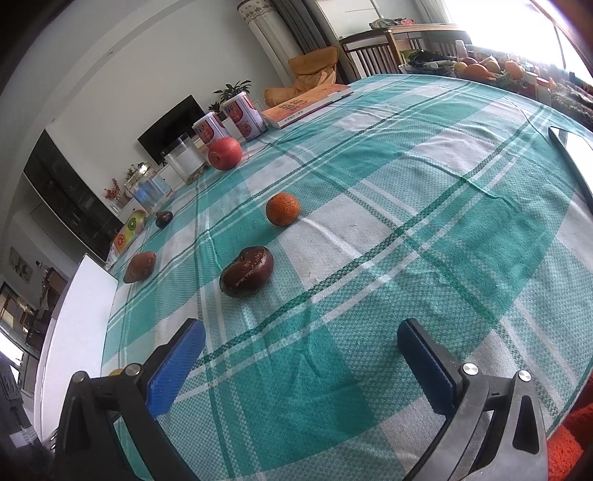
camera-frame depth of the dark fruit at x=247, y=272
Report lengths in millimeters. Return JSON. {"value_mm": 160}
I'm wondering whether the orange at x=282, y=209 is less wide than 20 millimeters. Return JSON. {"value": false}
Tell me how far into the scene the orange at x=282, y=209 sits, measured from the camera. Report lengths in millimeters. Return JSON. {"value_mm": 199}
